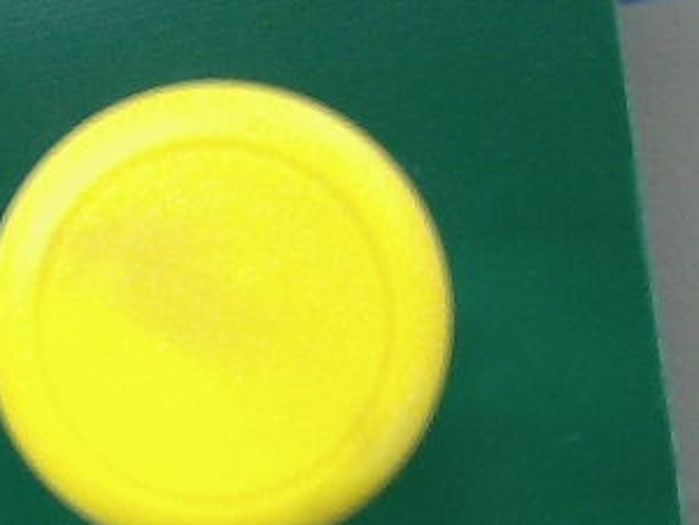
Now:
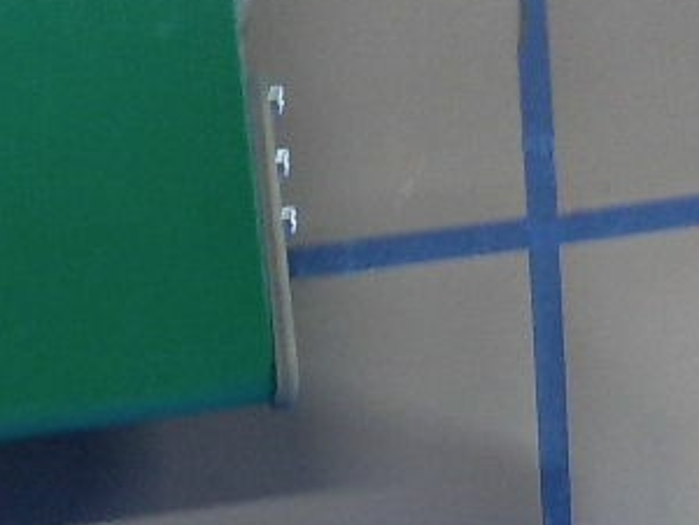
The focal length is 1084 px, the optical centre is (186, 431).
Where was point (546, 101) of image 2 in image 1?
out of view
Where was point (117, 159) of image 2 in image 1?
out of view
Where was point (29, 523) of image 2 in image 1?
out of view
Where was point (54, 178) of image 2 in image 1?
out of view
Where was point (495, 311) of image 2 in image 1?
out of view
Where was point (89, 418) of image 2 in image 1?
out of view
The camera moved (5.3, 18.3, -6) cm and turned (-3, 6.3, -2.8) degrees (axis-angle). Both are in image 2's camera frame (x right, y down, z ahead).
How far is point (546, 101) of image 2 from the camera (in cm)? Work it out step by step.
In image 1: out of view, so can't triangulate
Depth by eye ≈ 32.9 cm
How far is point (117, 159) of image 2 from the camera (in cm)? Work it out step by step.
In image 1: out of view, so can't triangulate
Depth by eye ≈ 25.2 cm
